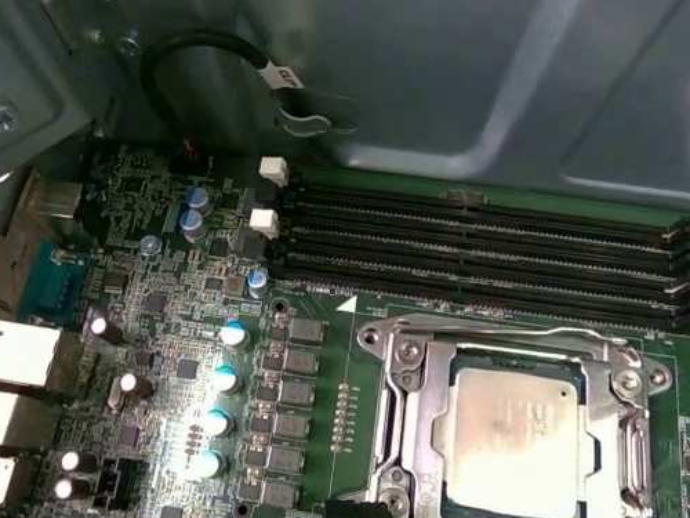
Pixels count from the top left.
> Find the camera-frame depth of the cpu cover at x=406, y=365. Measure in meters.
0.175 meters.
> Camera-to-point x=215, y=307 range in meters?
0.186 meters.
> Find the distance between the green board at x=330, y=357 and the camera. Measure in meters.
0.180 meters.
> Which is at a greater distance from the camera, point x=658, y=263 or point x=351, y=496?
Point x=658, y=263.
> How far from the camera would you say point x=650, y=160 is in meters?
0.185 meters.
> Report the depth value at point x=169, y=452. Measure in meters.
0.167 meters.
